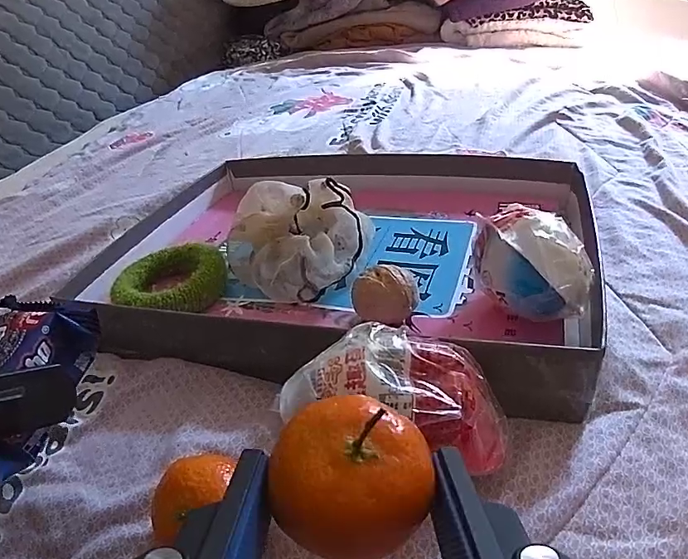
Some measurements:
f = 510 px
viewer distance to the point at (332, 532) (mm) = 95
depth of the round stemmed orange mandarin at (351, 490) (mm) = 96
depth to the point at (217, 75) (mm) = 1041
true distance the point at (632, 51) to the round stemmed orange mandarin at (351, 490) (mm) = 1239
